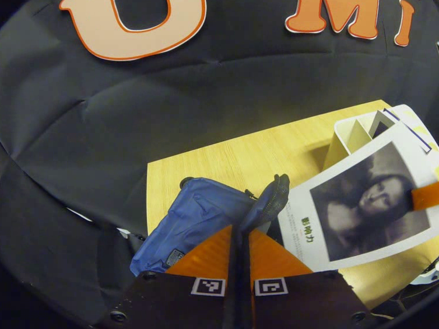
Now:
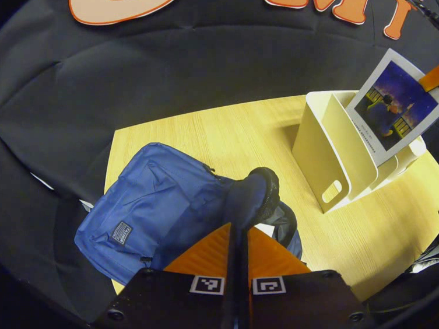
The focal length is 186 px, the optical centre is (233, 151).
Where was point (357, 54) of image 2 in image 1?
[372, 69]
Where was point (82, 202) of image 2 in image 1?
[119, 230]
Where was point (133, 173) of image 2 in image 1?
[182, 206]
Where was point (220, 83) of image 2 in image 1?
[249, 113]
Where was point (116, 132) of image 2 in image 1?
[149, 164]
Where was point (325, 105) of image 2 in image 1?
[349, 130]
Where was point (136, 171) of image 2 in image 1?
[184, 204]
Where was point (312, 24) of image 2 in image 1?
[331, 46]
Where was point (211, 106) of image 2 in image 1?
[241, 134]
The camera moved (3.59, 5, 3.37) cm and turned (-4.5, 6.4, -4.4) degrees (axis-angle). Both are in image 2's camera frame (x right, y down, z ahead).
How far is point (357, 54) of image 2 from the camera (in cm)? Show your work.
Same point in image 1: (372, 69)
Lens distortion: too large to triangulate
Estimated depth ≈ 46.0 cm
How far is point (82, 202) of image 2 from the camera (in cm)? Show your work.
Same point in image 1: (119, 230)
Lens distortion: too large to triangulate
Estimated depth ≈ 53.4 cm
